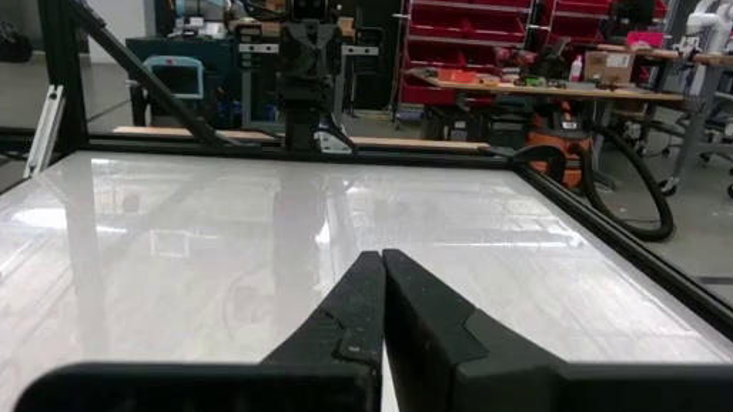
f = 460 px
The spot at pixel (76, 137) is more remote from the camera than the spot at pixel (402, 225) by 4.9 inches.
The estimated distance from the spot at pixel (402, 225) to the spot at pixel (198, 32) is 101.2 inches.
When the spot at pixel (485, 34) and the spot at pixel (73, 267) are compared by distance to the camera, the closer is the spot at pixel (73, 267).
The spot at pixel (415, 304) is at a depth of 3.1 inches.
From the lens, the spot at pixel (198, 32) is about 104.0 inches away.
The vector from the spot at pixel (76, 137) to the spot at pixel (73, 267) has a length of 14.3 inches.
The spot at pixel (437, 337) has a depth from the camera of 2.6 inches.
